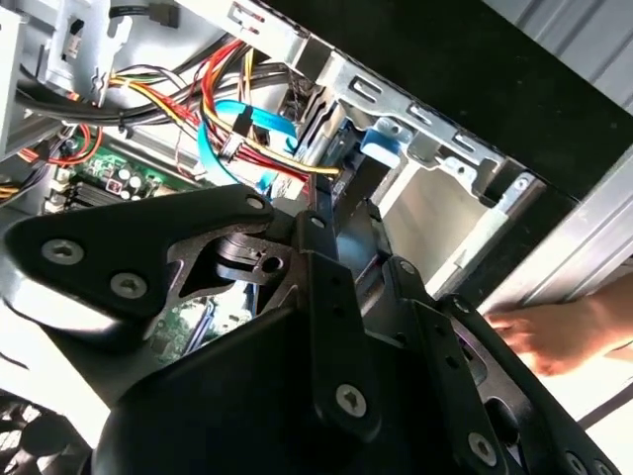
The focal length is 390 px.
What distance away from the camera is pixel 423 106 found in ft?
0.474

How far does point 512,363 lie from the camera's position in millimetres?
104

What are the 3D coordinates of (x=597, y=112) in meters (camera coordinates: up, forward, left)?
(0.046, 0.144, -0.106)

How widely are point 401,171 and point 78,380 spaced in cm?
14.5

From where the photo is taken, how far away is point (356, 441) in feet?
0.197

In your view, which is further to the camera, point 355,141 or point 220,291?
point 355,141

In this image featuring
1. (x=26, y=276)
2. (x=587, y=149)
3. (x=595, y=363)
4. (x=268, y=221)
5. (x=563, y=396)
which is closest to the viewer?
(x=26, y=276)

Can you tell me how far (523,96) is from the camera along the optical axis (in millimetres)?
140

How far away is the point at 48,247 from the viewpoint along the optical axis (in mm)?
67

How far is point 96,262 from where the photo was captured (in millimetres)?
69

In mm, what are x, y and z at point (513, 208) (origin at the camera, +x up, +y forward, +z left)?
(12, 169, -86)

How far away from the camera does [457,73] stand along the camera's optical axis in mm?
135

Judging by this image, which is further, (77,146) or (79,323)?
(77,146)

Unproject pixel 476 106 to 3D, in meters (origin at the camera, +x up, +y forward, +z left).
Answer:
(0.047, 0.141, -0.058)

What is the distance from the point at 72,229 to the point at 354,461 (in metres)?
0.065

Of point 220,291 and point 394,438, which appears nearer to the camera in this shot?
point 394,438

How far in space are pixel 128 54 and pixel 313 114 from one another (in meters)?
0.148

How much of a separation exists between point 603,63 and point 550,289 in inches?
8.92

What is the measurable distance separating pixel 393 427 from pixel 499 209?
12.9 centimetres

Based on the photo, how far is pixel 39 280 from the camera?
62 millimetres

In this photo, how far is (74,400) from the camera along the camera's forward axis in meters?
0.065

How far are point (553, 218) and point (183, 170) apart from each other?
0.266 m

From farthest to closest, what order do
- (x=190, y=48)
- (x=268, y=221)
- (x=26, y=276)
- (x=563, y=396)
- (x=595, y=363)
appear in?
(x=563, y=396) → (x=595, y=363) → (x=190, y=48) → (x=268, y=221) → (x=26, y=276)
